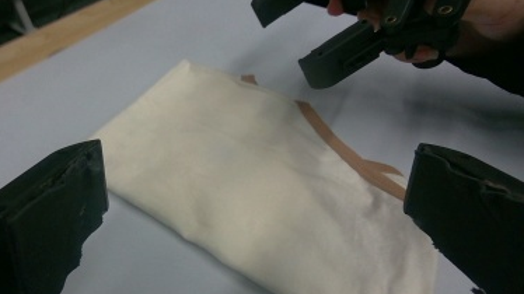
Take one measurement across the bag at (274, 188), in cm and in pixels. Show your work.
True span ≈ 23.7 cm
Edges: (135, 100), (432, 289)
Apparent span = √((432 − 135)² + (289 − 100)²) = 352 px
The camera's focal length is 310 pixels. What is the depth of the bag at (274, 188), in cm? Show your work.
Depth = focal length × true span ÷ apparent span = 310 × 23.7 ÷ 352 = 20.9 cm
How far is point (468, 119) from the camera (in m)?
0.266
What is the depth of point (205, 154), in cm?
21.7
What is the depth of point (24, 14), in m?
1.437
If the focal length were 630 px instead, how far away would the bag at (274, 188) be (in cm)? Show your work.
Depth = focal length × true span ÷ apparent span = 630 × 23.7 ÷ 352 = 42.4 cm
